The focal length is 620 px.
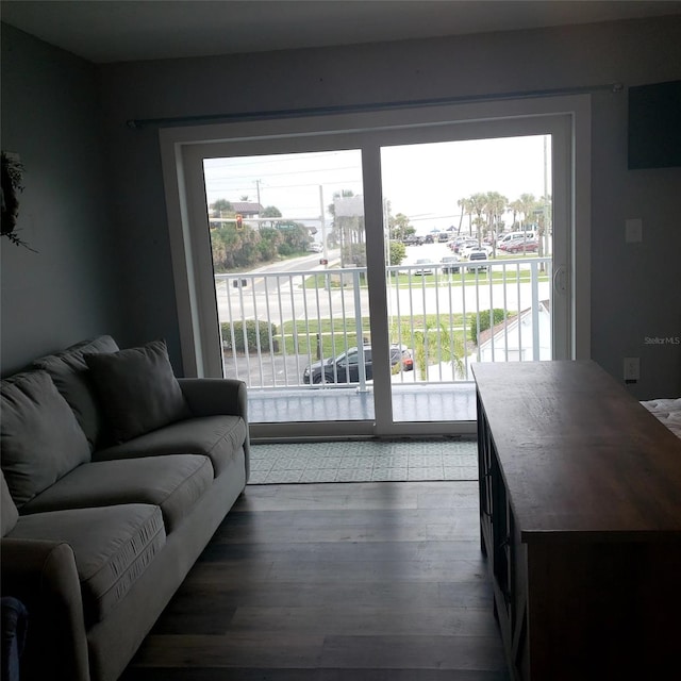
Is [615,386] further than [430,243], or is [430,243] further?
[430,243]

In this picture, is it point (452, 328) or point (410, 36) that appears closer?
point (410, 36)

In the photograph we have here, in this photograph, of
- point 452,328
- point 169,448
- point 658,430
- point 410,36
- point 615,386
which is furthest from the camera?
point 452,328

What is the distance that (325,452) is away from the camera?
3.80 meters

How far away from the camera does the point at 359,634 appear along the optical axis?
207 centimetres

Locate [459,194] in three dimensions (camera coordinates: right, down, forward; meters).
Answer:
(0.72, -0.89, 3.76)

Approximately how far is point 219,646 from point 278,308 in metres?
2.74

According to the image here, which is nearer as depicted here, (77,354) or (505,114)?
(77,354)

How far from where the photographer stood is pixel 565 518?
1.21m

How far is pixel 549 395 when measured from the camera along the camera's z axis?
6.74 feet

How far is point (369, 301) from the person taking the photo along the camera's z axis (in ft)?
12.6

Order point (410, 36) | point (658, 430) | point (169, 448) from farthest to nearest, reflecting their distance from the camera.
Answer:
point (410, 36) > point (169, 448) > point (658, 430)

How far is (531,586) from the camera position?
3.98 ft

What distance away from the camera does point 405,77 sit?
355cm

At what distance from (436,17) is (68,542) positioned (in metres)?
2.93

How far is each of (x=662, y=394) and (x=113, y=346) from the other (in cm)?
314

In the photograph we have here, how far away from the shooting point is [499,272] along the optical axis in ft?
14.7

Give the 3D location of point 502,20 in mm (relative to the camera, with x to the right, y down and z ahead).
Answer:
(861, -1697, 3285)

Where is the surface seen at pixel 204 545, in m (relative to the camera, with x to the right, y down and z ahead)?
(-0.57, 0.87, 2.62)

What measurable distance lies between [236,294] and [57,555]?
2.96 metres

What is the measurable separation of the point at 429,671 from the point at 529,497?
89 cm

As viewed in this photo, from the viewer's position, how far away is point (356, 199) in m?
3.84

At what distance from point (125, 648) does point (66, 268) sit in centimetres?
214
